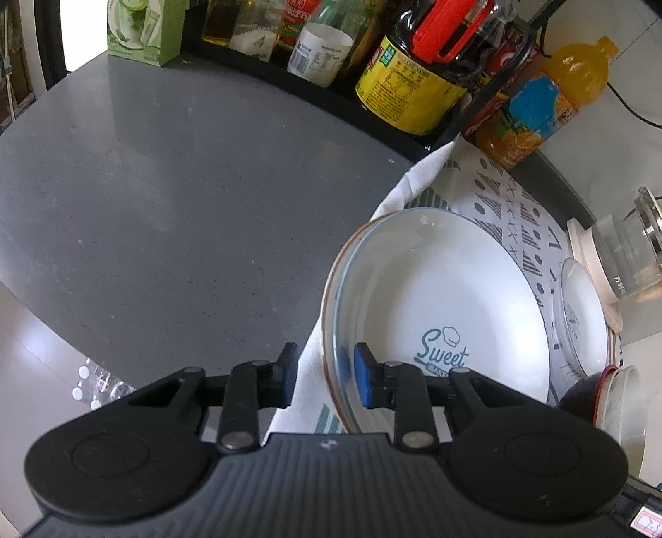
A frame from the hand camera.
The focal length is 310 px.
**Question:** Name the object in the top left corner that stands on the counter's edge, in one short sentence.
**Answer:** It is a green carton or box with a picture on it.

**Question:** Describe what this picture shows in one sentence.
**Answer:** A black gripper is held over a grey kitchen counter with white dishes on a patterned cloth, next to a rack of bottles and a glass container.

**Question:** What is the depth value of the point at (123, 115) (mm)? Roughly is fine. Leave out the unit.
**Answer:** 206

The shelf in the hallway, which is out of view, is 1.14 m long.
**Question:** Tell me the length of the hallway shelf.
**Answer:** 1.14 m

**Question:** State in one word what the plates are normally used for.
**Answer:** Eating

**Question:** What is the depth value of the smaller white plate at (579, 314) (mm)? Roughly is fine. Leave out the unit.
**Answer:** 343

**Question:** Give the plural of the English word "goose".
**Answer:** Geese

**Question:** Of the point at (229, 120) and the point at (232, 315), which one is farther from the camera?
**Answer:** point at (229, 120)

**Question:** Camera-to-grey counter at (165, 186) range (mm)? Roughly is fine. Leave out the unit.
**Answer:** 199

